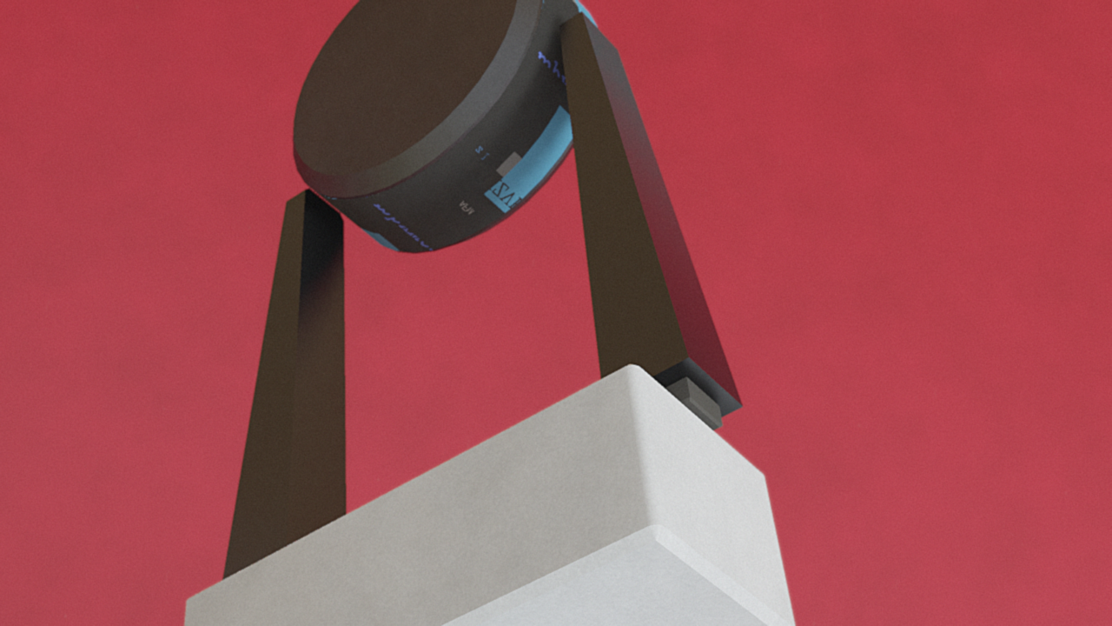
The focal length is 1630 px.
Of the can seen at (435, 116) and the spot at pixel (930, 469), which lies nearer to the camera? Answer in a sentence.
Of the can seen at (435, 116) and the spot at pixel (930, 469), the shallower in depth is the can seen at (435, 116).
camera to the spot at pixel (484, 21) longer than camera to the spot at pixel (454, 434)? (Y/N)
N.
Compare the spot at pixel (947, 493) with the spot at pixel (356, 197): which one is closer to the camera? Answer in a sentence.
Of the two, the spot at pixel (947, 493) and the spot at pixel (356, 197), the one nearest the camera is the spot at pixel (356, 197).
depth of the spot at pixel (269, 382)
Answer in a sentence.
From the viewpoint of this photo, the spot at pixel (269, 382) is 15.7 inches away.
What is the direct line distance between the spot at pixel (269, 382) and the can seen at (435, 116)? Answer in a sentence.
As the crow flies, the spot at pixel (269, 382) to the can seen at (435, 116) is 3.0 inches.
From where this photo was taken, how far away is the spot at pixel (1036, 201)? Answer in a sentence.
Measured from the camera, the spot at pixel (1036, 201) is 51.5 inches away.
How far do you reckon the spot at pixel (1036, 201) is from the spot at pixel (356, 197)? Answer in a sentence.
A straight line from the spot at pixel (1036, 201) to the spot at pixel (356, 197) would be 39.3 inches long.
